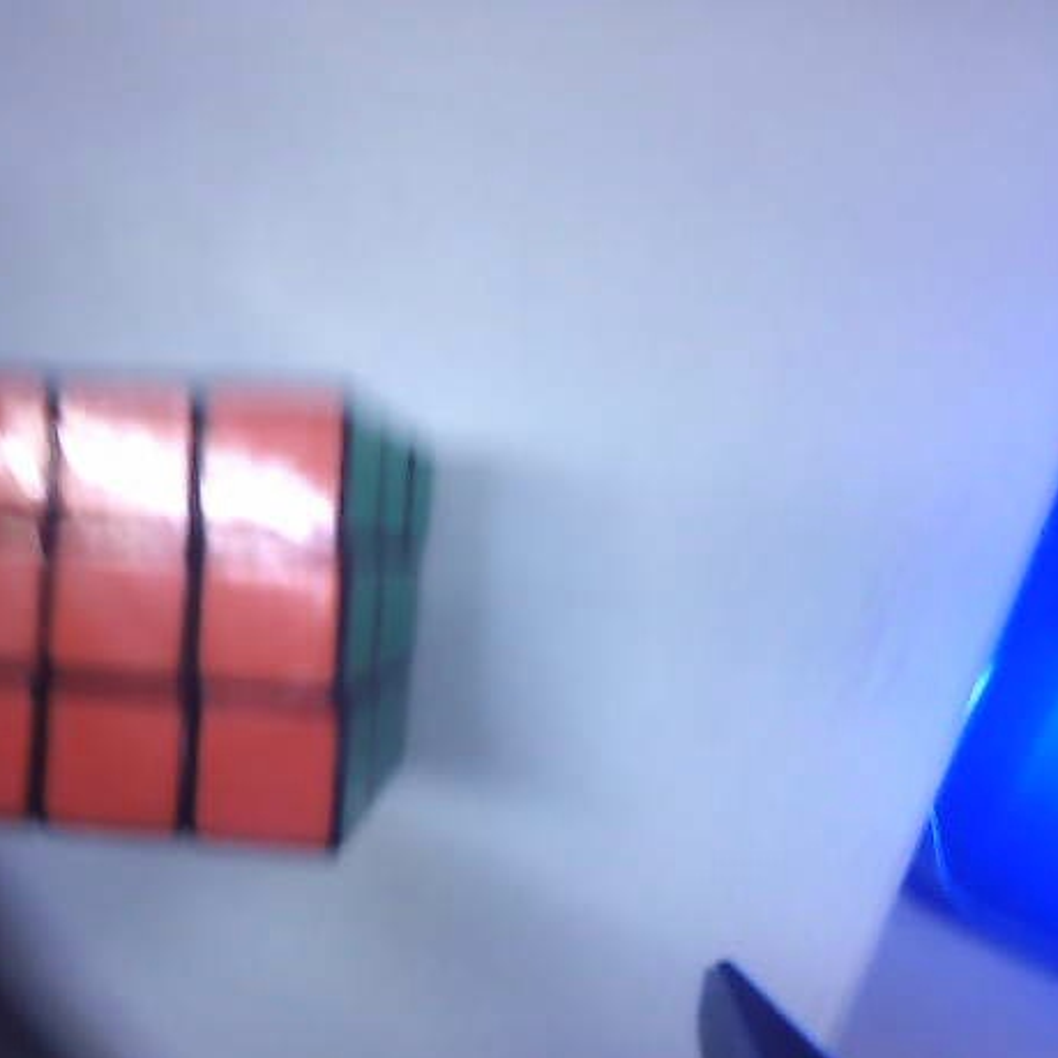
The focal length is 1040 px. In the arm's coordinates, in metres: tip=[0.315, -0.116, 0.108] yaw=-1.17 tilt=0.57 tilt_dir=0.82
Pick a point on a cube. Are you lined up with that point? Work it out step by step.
Cube: pixel (139, 607)
Going straight down, the gripper lands at: (472, 784)
Gap right in the image ≈ -0.031 m
Gap up in the image ≈ 0.032 m
Image right, in the arm's axes = (cos(yaw), sin(yaw)) = (cos(-1.17), sin(-1.17)) = (0.390, -0.921)
Image up, in the arm's axes = (-sin(yaw), cos(yaw)) = (0.921, 0.390)
Move = gap right × image right + gap up × image up = -0.031 × (0.390, -0.921) + 0.032 × (0.921, 0.390) = (0.017, 0.041) m
Goal = tip + move = (0.315, -0.116) + (0.017, 0.041) = (0.332, -0.075) m
Distance to move = √(0.017² + 0.041²) = 0.044 m
Lined up (within 0.02 m)? 0.044 ≥ 0.02, so no
